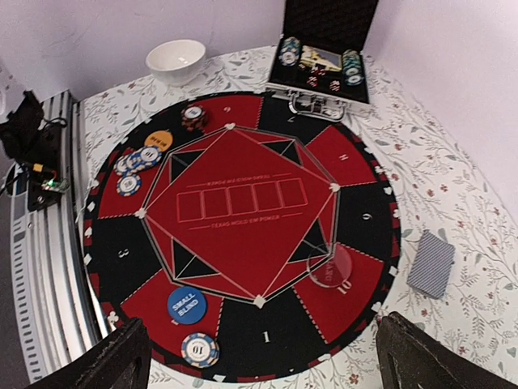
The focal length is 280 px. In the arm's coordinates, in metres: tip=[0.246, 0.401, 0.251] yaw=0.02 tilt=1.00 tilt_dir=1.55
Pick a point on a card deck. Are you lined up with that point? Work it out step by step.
Card deck: pixel (430, 264)
Where the gripper would land if it went straight down: (251, 343)
Offset right in the image ~ 0.252 m
Offset up in the image ~ 0.080 m
Image right, in the arm's axes = (cos(yaw), sin(yaw)) = (cos(0.02), sin(0.02)) = (1.000, 0.020)
Image up, in the arm's axes = (-sin(yaw), cos(yaw)) = (-0.020, 1.000)
Move = offset right * image right + offset up * image up = 0.252 * (1.000, 0.020) + 0.080 * (-0.020, 1.000) = (0.250, 0.085) m
Goal = tip + move = (0.246, 0.401) + (0.250, 0.085) = (0.496, 0.486) m
Distance to move = sqrt(0.250**2 + 0.085**2) = 0.264 m
Lined up (within 0.02 m)? 0.264 >= 0.02, so no
